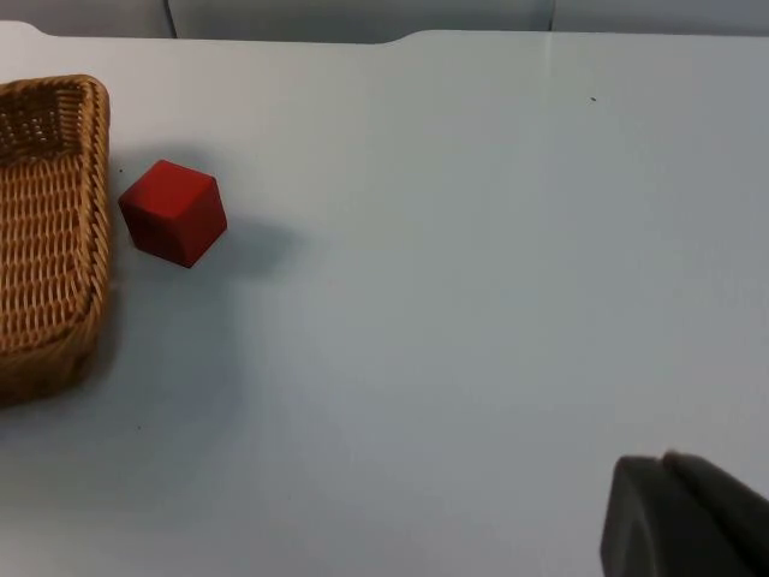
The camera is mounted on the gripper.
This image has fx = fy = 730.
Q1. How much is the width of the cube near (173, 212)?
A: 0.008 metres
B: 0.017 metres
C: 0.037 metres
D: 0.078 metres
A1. D

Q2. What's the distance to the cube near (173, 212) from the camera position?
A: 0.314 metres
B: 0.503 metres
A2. B

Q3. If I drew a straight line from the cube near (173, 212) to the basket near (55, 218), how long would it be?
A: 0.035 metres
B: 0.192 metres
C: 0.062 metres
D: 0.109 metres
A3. D

